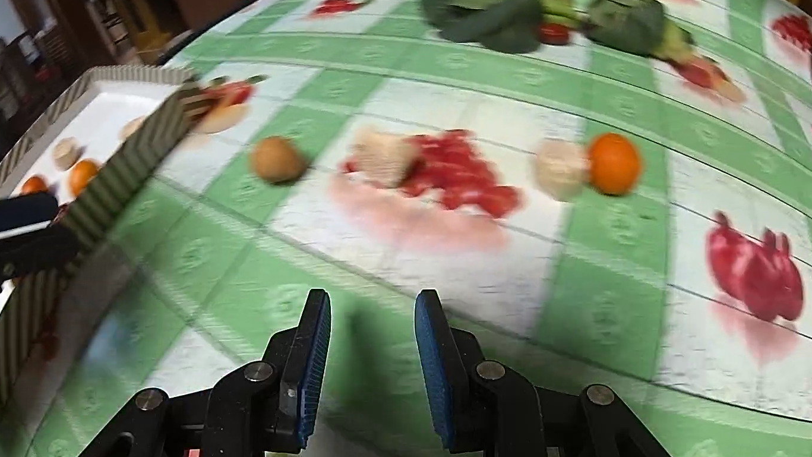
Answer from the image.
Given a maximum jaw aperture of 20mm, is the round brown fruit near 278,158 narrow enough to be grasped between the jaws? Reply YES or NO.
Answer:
NO
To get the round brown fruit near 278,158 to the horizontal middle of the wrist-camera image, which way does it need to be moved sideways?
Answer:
right
